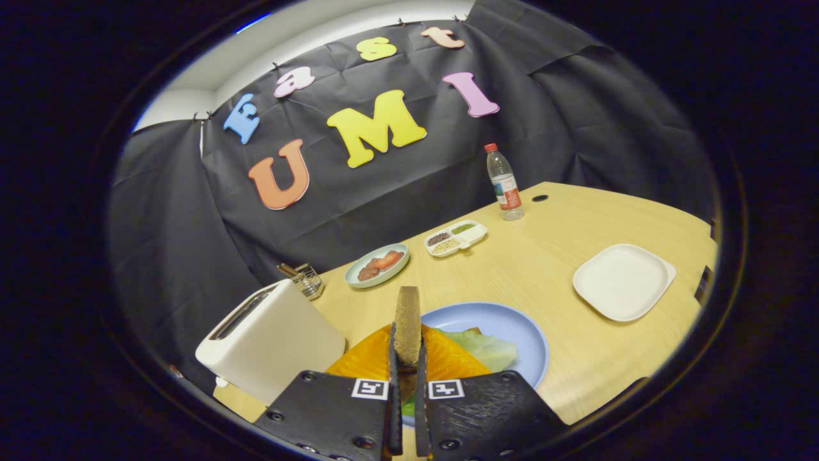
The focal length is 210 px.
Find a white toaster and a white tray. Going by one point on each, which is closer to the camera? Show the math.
White toaster: at (274, 340), depth ≈ 15.0 cm
White tray: at (473, 234), depth ≈ 54.0 cm
Comparison: 15.0 < 54.0
Closer to the camera: white toaster
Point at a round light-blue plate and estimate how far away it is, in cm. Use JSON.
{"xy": [501, 322], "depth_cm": 22.7}
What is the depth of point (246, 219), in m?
0.756
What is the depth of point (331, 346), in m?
0.238
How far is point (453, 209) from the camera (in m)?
0.865
